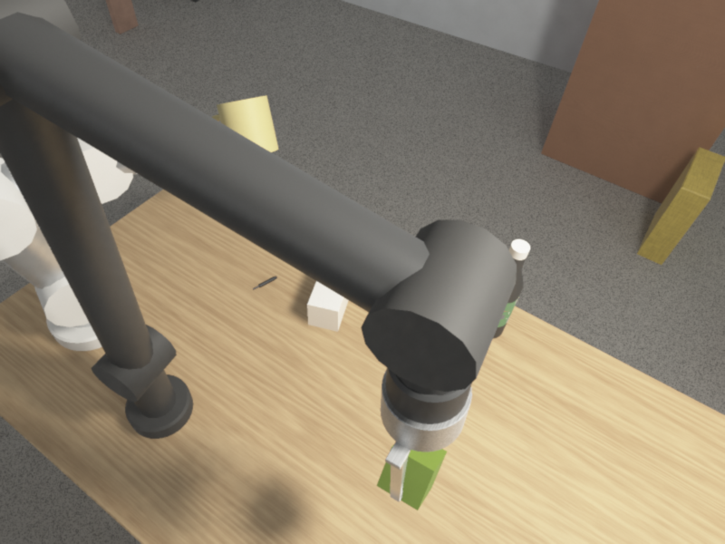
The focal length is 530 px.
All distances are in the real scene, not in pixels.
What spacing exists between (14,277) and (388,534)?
1669 mm

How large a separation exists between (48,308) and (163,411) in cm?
24.8

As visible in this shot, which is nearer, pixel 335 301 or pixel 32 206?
pixel 32 206

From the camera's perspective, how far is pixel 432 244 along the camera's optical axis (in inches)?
13.58

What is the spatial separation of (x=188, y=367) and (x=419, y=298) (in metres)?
0.742

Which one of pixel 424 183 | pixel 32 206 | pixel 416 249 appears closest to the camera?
pixel 416 249

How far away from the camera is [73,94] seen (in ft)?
1.127

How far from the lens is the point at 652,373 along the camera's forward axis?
1720 mm

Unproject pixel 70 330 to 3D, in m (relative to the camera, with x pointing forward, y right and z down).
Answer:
(0.946, -0.520, 0.104)

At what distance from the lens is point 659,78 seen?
1.947 metres

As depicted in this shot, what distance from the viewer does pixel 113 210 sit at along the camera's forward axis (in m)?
2.068

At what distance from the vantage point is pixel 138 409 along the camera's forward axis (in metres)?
0.859

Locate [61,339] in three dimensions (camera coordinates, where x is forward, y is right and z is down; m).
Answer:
(0.937, -0.531, 0.119)

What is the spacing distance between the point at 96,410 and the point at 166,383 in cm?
17.0

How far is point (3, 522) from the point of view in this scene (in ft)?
4.428

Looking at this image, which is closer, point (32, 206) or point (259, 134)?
point (32, 206)

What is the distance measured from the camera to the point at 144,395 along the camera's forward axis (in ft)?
2.595

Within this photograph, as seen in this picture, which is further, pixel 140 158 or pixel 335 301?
pixel 335 301

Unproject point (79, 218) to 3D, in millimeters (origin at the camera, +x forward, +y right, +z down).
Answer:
(498, -265, -50)

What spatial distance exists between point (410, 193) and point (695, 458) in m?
1.513

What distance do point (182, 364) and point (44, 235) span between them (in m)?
0.485

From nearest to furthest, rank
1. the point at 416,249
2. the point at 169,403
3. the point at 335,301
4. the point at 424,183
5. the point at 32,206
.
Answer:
the point at 416,249 → the point at 32,206 → the point at 169,403 → the point at 335,301 → the point at 424,183

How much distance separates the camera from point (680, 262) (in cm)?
203.6
